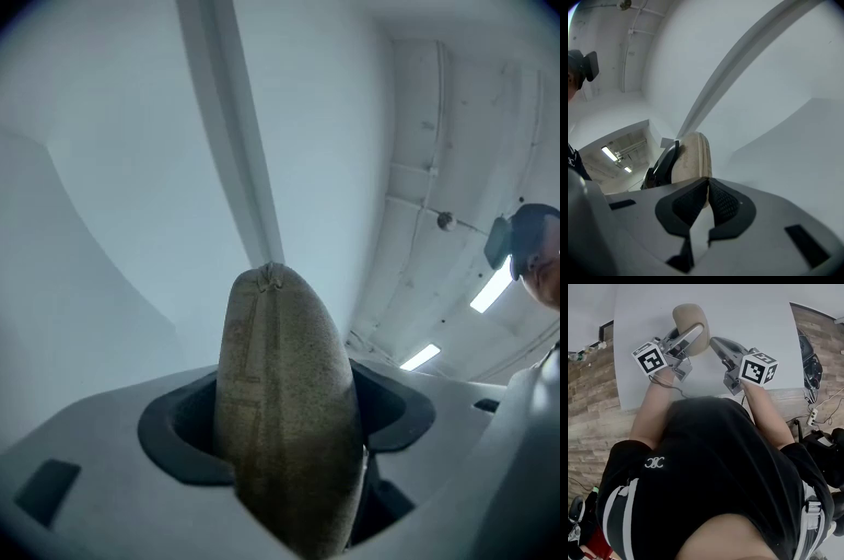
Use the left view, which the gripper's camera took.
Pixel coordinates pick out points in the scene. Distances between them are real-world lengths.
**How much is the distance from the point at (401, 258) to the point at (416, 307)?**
1.06 metres

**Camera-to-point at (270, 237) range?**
1.04 metres

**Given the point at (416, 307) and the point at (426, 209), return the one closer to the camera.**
the point at (426, 209)

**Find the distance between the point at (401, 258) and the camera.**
2.09 metres

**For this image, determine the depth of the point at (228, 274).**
1.02 metres

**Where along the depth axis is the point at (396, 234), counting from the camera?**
1.96 metres

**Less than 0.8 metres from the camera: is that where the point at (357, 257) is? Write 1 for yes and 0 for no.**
0

